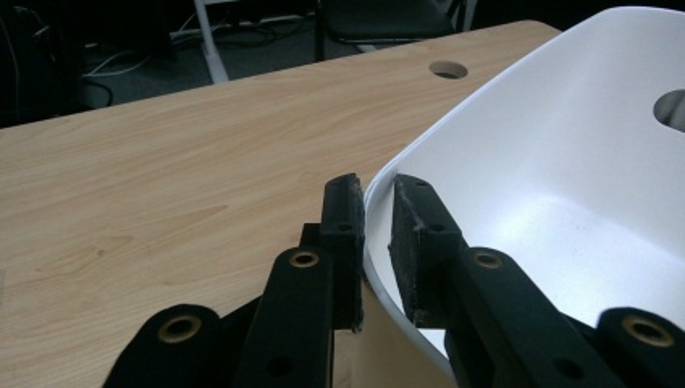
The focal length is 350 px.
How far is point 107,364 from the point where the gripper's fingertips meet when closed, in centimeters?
19.2

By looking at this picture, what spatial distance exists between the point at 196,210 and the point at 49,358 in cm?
12.5

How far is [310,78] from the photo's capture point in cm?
43.0

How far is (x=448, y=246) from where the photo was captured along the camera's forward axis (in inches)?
3.01

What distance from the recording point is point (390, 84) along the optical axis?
425 millimetres

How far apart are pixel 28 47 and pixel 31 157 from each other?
1077 millimetres

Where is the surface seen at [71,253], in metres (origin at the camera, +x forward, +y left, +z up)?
(0.252, 0.196, -0.042)

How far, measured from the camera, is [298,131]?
356mm

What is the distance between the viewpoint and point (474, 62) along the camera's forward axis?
0.472m

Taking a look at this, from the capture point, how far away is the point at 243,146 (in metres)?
0.339

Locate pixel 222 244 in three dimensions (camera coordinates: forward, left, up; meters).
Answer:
(0.259, 0.089, -0.037)

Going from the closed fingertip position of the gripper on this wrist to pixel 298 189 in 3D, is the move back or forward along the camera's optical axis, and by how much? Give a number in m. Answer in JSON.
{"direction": "forward", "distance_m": 0.186}

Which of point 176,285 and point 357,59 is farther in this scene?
point 357,59

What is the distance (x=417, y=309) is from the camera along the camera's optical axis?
0.082 metres

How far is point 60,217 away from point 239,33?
1.975 meters

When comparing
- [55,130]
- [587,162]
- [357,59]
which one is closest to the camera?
[587,162]

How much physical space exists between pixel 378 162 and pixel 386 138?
0.038m

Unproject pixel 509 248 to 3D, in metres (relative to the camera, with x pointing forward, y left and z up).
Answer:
(0.249, -0.119, -0.038)

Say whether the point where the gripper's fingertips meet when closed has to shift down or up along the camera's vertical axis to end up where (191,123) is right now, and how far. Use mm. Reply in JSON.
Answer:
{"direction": "up", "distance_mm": 81}

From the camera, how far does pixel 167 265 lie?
9.68 inches

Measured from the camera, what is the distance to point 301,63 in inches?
67.87

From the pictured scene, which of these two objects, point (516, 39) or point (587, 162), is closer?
point (587, 162)

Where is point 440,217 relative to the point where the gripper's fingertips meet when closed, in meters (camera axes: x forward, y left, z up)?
(-0.031, -0.013, 0.002)

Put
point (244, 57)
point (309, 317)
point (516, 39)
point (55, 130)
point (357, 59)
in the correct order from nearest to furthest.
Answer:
point (309, 317) < point (55, 130) < point (357, 59) < point (516, 39) < point (244, 57)

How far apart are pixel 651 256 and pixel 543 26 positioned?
0.460m

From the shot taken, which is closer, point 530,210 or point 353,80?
point 530,210

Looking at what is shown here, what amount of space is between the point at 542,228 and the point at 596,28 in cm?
13.9
